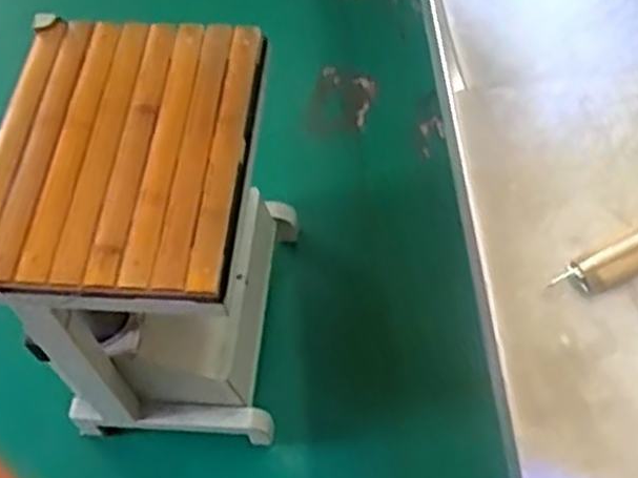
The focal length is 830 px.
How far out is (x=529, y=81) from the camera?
2.073 ft

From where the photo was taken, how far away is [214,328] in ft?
3.820

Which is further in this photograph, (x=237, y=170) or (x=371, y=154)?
(x=371, y=154)

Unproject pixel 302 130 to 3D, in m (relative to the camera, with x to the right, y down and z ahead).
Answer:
(-0.034, -0.219, 1.689)

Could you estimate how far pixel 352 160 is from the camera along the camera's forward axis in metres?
1.641

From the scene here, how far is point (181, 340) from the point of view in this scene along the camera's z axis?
112.8 centimetres

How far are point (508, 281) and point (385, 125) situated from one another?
1152mm

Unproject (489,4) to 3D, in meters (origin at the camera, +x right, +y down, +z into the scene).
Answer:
(0.138, -0.191, 0.671)

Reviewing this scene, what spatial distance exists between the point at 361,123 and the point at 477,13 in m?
0.988

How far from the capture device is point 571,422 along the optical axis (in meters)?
0.487

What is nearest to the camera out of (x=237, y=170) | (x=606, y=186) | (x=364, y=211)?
(x=606, y=186)

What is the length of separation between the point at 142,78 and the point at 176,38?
0.272ft

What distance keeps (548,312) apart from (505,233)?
63 mm

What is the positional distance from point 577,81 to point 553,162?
0.081m

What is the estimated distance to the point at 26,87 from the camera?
1.017 meters

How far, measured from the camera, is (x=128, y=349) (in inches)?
43.48

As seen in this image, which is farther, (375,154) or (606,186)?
(375,154)

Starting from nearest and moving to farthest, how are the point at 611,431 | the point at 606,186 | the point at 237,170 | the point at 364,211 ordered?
the point at 611,431 → the point at 606,186 → the point at 237,170 → the point at 364,211

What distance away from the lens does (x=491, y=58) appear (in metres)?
0.643

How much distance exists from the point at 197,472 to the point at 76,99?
2.249 ft

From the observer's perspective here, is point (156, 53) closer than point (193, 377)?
Yes

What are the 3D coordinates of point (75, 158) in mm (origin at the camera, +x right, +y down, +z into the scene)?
(-279, -93, 967)

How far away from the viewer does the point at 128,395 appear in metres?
1.184
